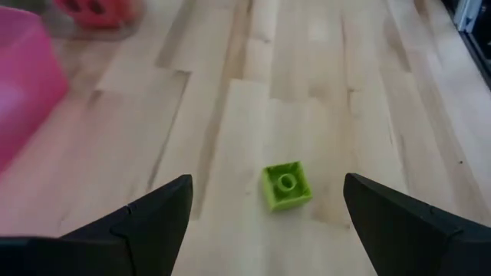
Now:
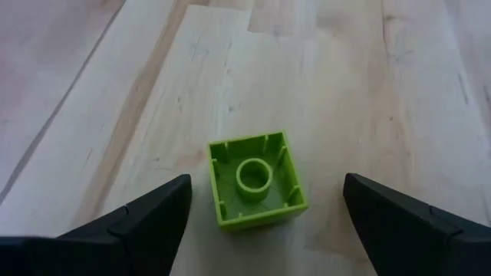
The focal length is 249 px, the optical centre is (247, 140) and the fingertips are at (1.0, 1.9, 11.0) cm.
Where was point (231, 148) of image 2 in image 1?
[274, 169]
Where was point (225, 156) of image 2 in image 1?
[271, 173]
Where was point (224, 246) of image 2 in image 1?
[268, 220]
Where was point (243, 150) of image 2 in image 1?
[280, 170]
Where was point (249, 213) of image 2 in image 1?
[286, 199]
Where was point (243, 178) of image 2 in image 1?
[279, 184]
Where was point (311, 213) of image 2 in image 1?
[313, 201]
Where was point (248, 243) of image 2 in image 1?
[282, 217]
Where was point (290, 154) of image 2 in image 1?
[303, 172]
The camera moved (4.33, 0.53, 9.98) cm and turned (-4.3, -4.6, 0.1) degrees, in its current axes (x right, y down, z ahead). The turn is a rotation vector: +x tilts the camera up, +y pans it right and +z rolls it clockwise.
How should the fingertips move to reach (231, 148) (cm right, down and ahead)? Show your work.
Match in image 1: (274, 169)
Lens distortion: small
With the camera's turn undone = (274, 169) rotated by (4.3, 4.6, -0.1) degrees = (294, 150)
Parallax in x = 294 - 231 = 63 px
Pixels from centre = 294 - 247 = 47 px
Depth = (focal length × move right - pixels from centre × move ahead) / parallax = (249 × 4.33 - 47 × 9.98) / 63 = (1078.17 - 469.06) / 63 = 609.11 / 63 = 9.7 cm
Right of the camera = (x - centre x) × depth / focal length = (231 - 247) × 9.7 / 249 = -0.6 cm
Down from the camera = (y - centre y) × depth / focal length = (148 - 140) × 9.7 / 249 = 0.3 cm
Offset = (right, down, depth) - fingertips = (-0.6, 0.3, 9.7) - (1.0, 1.9, 11.0) = (-1.6, -1.6, -1.3) cm
Between the fingers? no
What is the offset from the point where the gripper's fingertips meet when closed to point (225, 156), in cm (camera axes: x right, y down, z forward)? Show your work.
Match in image 1: (271, 173)
Lens distortion: small
With the camera's turn undone = (271, 173) rotated by (4.3, 4.6, -0.1) degrees = (291, 154)
Parallax in x = 291 - 225 = 66 px
Pixels from centre = 291 - 247 = 44 px
Depth = (focal length × move right - pixels from centre × move ahead) / parallax = (249 × 4.33 - 44 × 9.98) / 66 = (1078.17 - 439.12) / 66 = 639.05 / 66 = 9.7 cm
Right of the camera = (x - centre x) × depth / focal length = (225 - 247) × 9.7 / 249 = -0.9 cm
Down from the camera = (y - centre y) × depth / focal length = (156 - 140) × 9.7 / 249 = 0.6 cm
Offset = (right, down, depth) - fingertips = (-0.9, 0.6, 9.7) - (1.0, 1.9, 11.0) = (-1.9, -1.3, -1.3) cm
Between the fingers? maybe
